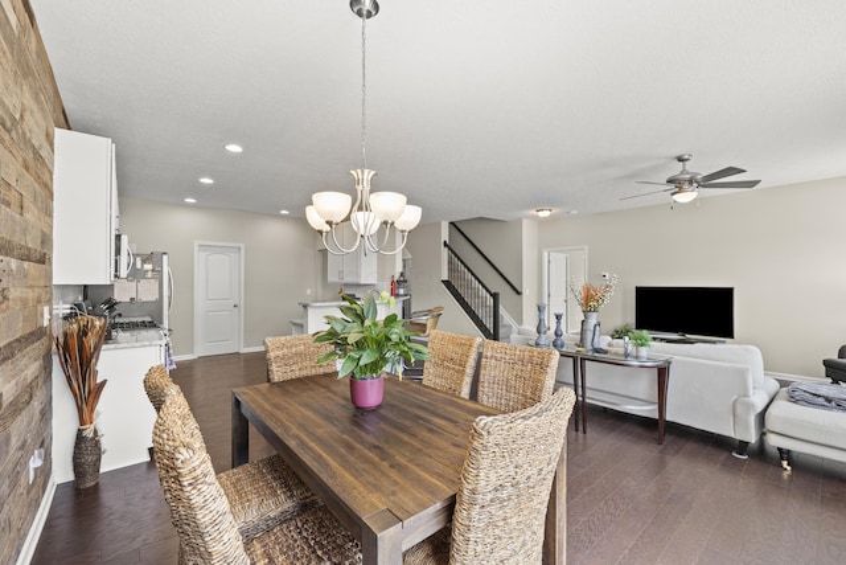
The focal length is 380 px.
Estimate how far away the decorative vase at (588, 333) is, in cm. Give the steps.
Edge pixels: (592, 311), (585, 350)
Actual span ≈ 36.7 cm
Span in the image = √((592 − 585)² + (350 − 311)²) = 40 px
Distance = focal length × actual span ÷ span in the image = 380 × 36.7 ÷ 40 = 348.7 cm
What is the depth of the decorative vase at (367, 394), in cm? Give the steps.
Edge pixels: (350, 392), (384, 392)
Actual span ≈ 15.6 cm
Span in the image = 384 − 350 = 34 px
Distance = focal length × actual span ÷ span in the image = 380 × 15.6 ÷ 34 = 174.4 cm
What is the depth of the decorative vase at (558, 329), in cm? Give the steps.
Edge pixels: (558, 312), (558, 350)
Actual span ≈ 36.7 cm
Span in the image = 350 − 312 = 38 px
Distance = focal length × actual span ÷ span in the image = 380 × 36.7 ÷ 38 = 367.0 cm
